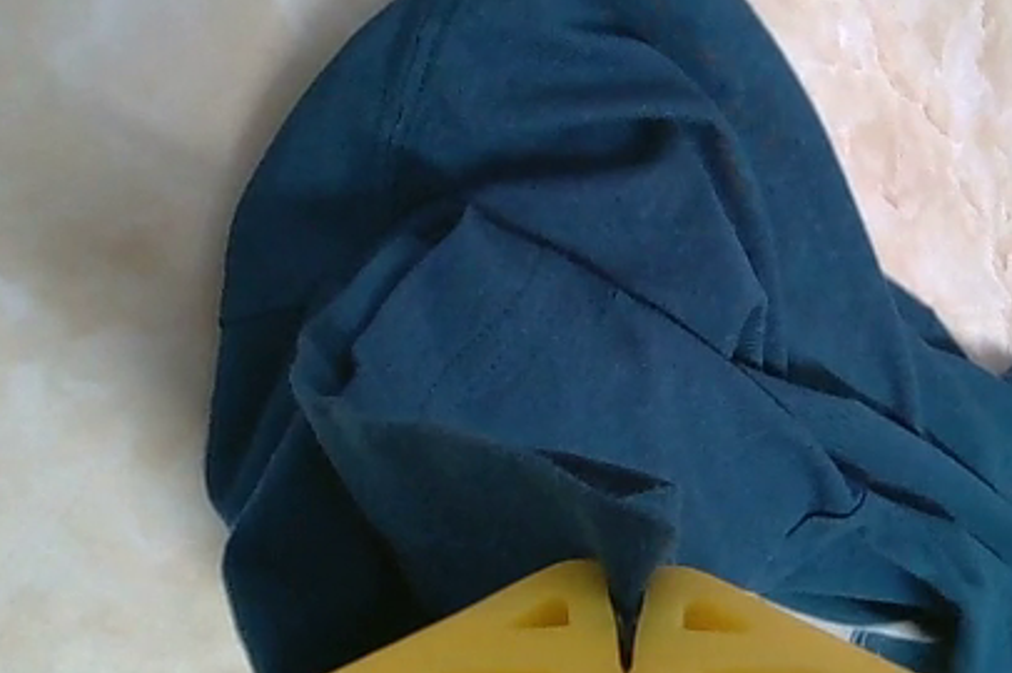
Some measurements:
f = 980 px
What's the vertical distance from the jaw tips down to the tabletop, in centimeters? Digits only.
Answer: 12.4
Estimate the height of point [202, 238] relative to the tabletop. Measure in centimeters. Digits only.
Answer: 0.0
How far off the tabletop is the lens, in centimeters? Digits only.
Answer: 19.4
